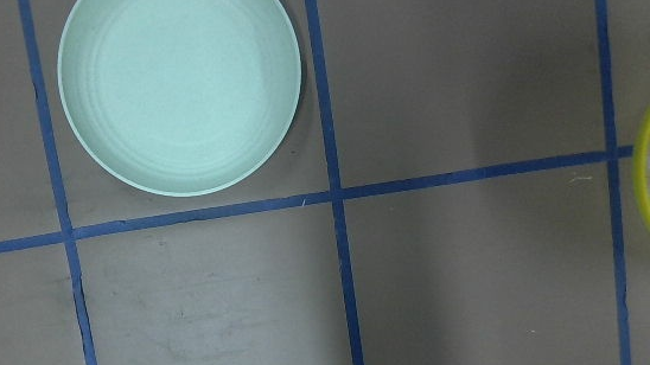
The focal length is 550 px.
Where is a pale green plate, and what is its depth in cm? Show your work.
Location: (179, 66)
Opposite edges: (58, 77), (300, 77)
Apparent span = 300 − 58 = 242 px
True span ≈ 19.9 cm
Distance from the camera = focal length × true span / apparent span = 550 × 19.9 / 242 = 45.2 cm
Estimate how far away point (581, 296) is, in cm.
49.3
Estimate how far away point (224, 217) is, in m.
0.488
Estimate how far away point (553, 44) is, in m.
0.468
